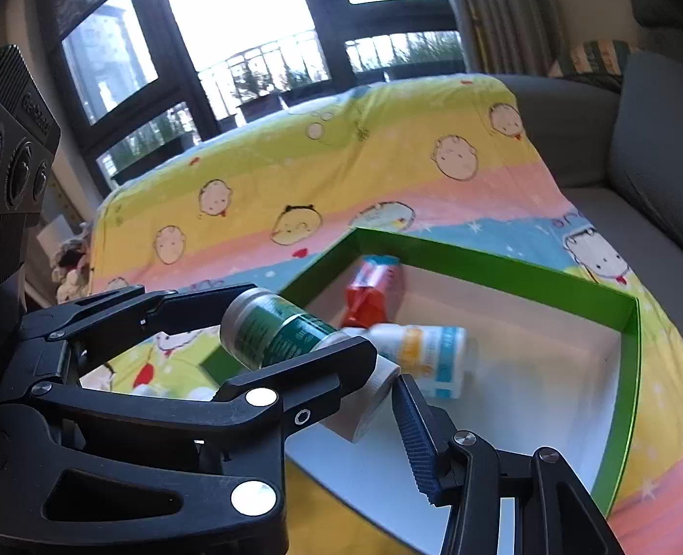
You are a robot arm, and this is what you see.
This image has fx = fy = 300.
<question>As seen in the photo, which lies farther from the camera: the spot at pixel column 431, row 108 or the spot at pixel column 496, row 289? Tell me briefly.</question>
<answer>The spot at pixel column 431, row 108, by depth.</answer>
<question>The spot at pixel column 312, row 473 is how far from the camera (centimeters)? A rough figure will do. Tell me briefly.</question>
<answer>Its depth is about 18 cm.</answer>
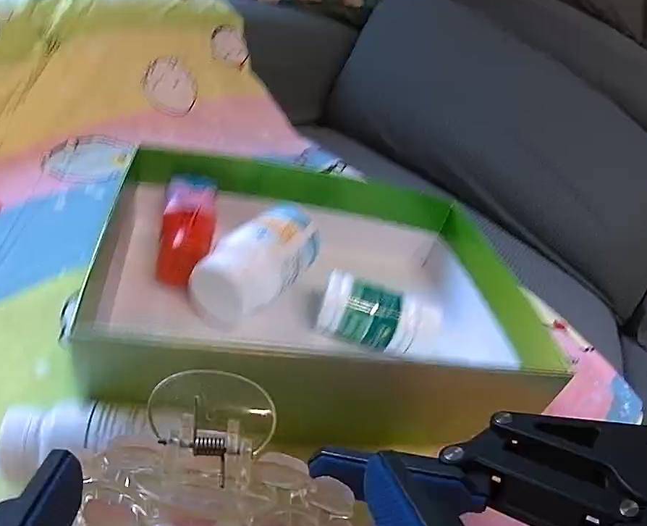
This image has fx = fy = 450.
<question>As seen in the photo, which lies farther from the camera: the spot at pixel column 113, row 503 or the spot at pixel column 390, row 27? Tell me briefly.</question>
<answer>The spot at pixel column 390, row 27, by depth.</answer>
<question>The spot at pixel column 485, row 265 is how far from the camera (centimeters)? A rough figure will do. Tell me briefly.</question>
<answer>Its depth is about 34 cm.</answer>
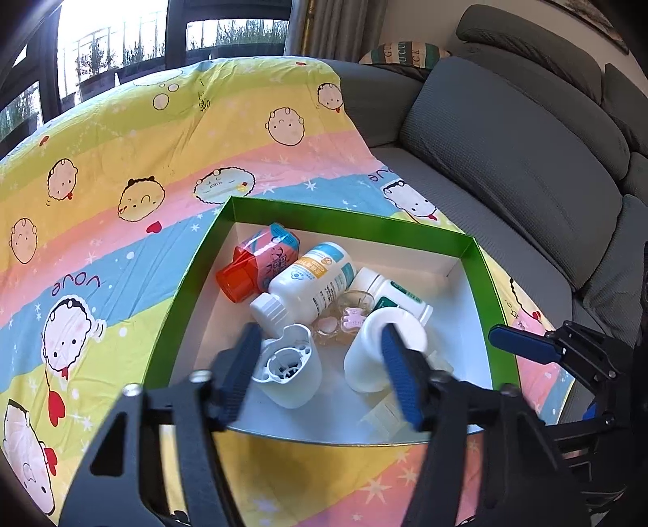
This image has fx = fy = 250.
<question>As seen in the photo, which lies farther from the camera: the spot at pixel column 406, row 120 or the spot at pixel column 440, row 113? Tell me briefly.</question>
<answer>The spot at pixel column 406, row 120, by depth.</answer>
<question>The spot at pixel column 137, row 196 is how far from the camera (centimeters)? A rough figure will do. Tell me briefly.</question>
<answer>Its depth is about 32 cm.</answer>
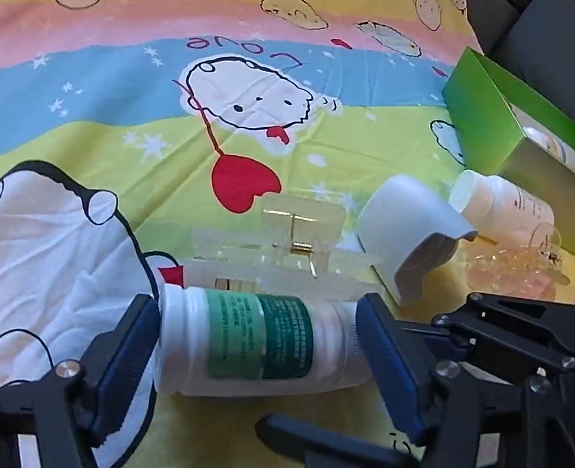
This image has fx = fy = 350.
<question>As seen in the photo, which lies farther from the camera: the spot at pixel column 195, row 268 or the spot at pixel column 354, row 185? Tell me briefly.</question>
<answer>The spot at pixel column 354, row 185, by depth.</answer>
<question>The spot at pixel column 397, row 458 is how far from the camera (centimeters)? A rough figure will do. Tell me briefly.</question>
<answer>Its depth is about 8 cm.</answer>
